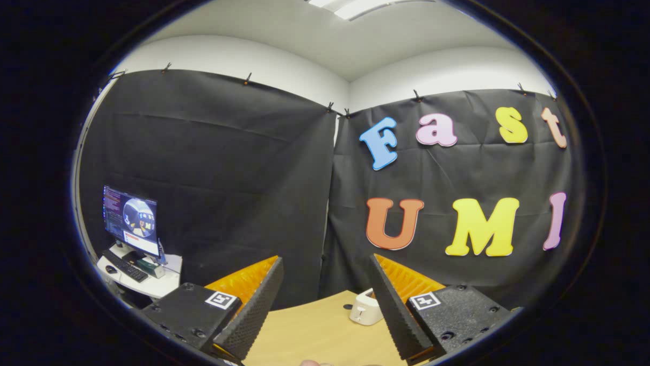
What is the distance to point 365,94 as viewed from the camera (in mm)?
1525

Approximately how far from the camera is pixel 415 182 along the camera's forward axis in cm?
77.9

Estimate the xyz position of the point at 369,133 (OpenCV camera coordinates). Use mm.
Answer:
(288, -367, 1056)

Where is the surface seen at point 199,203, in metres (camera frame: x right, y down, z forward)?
(-0.576, 0.103, 0.635)

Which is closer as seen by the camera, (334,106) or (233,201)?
(233,201)

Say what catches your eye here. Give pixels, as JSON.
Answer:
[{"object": "keyboard", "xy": [126, 266]}, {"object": "wooden table", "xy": [310, 335]}, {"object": "white side table", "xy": [159, 285]}, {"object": "monitor", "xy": [131, 219]}]

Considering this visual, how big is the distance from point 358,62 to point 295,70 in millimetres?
751

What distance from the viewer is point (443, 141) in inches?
27.43

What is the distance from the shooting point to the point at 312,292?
892mm

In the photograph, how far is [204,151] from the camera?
0.664 m

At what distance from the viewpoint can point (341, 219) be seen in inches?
39.46

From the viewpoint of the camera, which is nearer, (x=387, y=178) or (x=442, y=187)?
(x=442, y=187)

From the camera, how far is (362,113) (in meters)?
1.149

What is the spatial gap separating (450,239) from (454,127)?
62.5 centimetres

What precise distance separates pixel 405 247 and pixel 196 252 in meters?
1.008

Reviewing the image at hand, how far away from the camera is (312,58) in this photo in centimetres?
150.8

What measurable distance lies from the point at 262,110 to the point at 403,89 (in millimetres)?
1186

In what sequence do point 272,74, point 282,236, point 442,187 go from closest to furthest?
1. point 442,187
2. point 282,236
3. point 272,74
